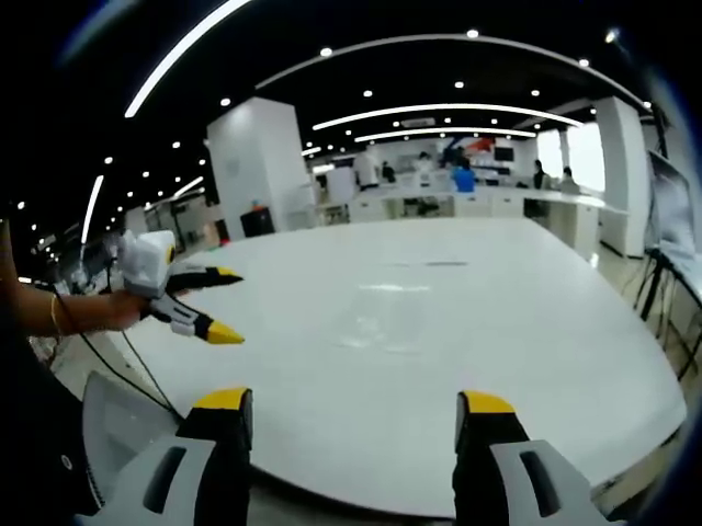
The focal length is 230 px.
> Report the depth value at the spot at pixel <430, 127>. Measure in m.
Close to 4.081 meters.
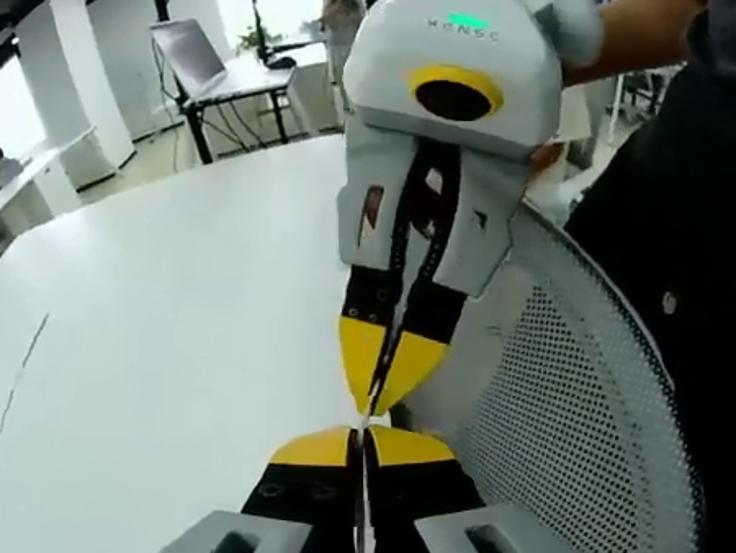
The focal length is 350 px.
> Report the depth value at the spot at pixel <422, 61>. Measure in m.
Close to 0.079 meters.
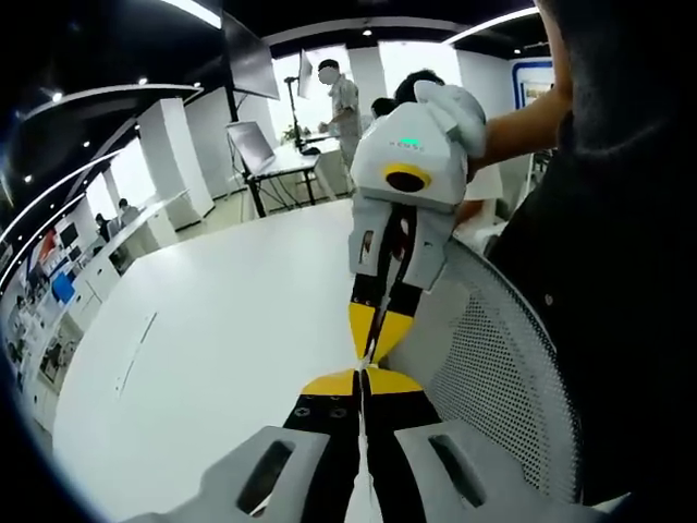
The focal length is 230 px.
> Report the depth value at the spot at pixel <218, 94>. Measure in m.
Close to 3.057 meters.
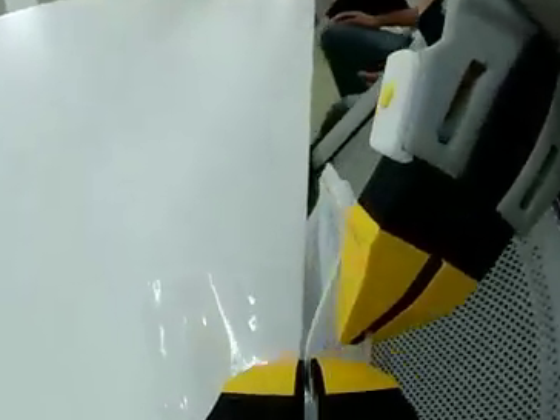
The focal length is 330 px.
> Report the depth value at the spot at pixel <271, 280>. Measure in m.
Close to 0.264 meters.
